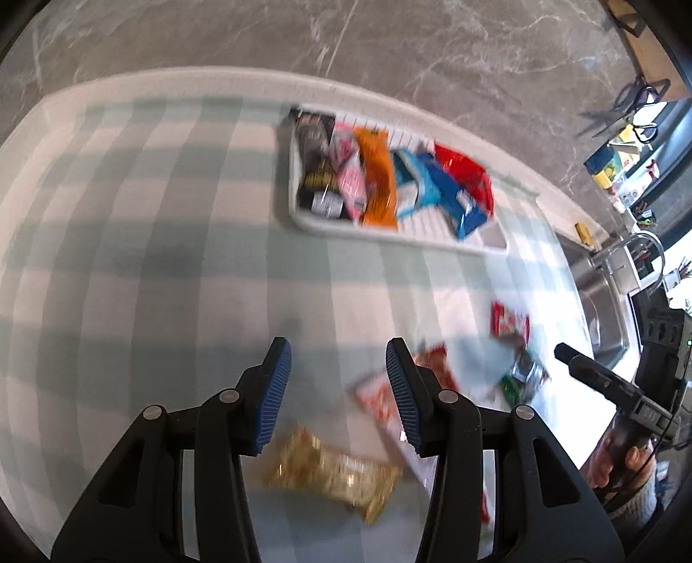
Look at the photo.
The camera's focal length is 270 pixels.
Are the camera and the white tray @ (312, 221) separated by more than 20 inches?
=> No.
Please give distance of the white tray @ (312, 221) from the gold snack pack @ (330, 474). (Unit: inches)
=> 7.3 inches.
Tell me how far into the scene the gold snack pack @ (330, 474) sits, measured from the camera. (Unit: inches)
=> 5.6 inches.
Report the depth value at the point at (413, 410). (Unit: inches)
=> 2.8 inches.
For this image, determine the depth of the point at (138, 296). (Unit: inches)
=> 6.5 inches.
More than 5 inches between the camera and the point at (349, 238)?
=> Yes.
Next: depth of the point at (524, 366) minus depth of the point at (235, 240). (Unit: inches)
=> 1.3 inches.
